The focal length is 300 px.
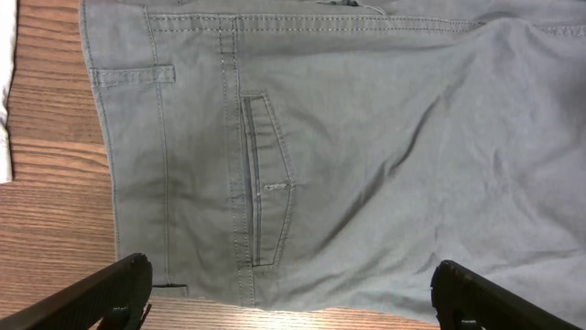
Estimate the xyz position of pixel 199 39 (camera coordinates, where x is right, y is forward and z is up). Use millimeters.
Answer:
(-71, 220, 94)

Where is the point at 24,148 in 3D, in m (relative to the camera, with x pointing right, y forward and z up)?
(-0.206, 0.224, 0.013)

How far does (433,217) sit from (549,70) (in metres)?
0.16

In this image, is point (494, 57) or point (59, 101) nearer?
point (59, 101)

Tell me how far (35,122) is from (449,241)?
35.5cm

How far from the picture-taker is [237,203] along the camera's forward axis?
249 millimetres

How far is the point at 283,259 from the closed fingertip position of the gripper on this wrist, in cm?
16.8

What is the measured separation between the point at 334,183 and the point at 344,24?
12.5 centimetres

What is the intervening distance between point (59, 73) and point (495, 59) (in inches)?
13.62

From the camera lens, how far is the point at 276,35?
0.738 feet

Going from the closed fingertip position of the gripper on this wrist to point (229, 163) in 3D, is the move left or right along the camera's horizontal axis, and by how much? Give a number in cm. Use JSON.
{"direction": "left", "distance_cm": 5.3}

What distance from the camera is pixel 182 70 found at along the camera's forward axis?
22.5 centimetres

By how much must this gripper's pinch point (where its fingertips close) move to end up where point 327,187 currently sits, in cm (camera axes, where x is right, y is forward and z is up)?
(2.8, 15.6, 1.6)

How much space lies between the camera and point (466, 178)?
259 mm

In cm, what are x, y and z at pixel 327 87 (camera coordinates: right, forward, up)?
(2.6, 23.8, 6.3)

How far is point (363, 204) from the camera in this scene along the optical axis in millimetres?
252

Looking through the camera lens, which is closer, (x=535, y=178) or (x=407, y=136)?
(x=407, y=136)

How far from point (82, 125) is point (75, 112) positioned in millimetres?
11

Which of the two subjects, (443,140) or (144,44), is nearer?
(144,44)

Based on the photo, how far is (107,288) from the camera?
73 millimetres

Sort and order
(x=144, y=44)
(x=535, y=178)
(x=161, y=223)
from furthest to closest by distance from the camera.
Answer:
(x=535, y=178), (x=161, y=223), (x=144, y=44)

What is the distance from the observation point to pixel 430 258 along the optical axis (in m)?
0.27

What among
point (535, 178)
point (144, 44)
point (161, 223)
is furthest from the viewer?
point (535, 178)

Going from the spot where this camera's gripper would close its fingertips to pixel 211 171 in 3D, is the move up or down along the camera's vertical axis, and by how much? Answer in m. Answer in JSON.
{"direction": "up", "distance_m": 0.029}

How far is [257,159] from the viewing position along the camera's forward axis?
241mm

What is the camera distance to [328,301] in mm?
264

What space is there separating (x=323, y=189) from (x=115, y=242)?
175mm
